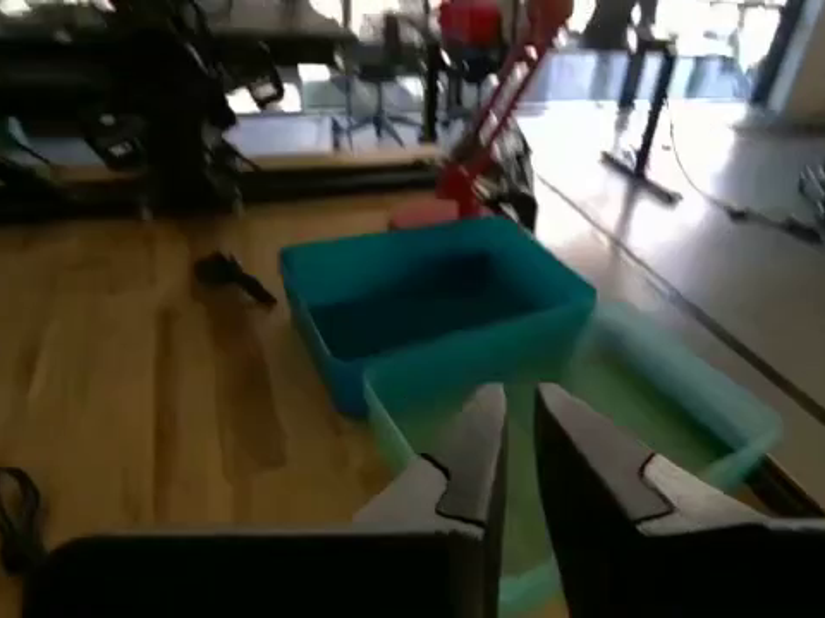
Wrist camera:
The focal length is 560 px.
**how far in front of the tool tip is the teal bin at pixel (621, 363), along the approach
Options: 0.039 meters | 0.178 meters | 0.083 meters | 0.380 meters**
0.380 meters

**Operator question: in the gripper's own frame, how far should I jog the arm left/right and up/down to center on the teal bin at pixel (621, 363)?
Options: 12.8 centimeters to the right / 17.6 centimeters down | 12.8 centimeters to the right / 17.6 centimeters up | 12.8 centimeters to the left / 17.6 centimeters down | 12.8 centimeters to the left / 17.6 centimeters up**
12.8 centimeters to the right / 17.6 centimeters down

